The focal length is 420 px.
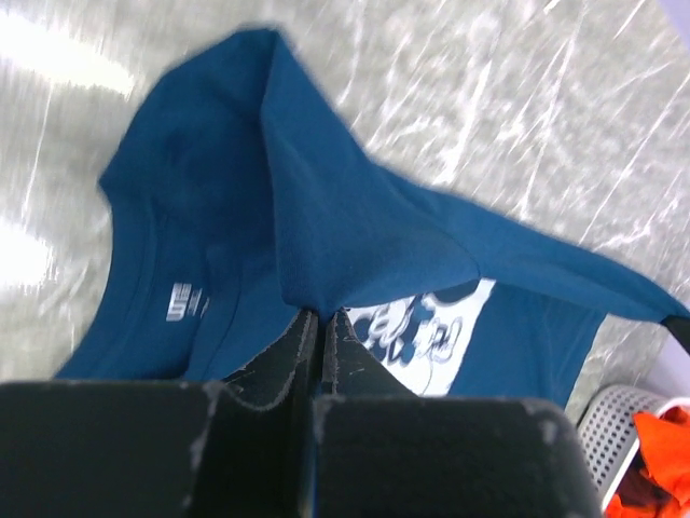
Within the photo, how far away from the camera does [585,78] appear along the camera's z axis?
1.383 feet

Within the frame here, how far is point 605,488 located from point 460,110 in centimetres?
56.4

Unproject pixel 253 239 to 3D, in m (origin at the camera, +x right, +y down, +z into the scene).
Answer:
(-0.063, -0.016, 0.296)

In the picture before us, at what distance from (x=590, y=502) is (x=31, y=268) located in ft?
0.941

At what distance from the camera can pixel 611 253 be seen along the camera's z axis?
54.9 cm

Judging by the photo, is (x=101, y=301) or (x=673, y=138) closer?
(x=101, y=301)

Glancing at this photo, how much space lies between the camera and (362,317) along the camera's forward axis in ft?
1.207

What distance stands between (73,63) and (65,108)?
0.94 inches

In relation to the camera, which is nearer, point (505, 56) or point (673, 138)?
point (505, 56)

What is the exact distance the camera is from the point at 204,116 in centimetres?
25.8

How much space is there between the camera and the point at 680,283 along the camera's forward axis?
689mm

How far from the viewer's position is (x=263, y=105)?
0.870 feet

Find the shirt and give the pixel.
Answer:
(356, 227)

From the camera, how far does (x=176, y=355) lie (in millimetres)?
293

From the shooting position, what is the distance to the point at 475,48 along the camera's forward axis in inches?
13.54

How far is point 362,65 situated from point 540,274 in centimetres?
28.4

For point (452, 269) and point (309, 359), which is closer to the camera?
point (309, 359)

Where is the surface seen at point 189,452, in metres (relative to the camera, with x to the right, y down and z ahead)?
(-0.011, 0.014, 0.031)
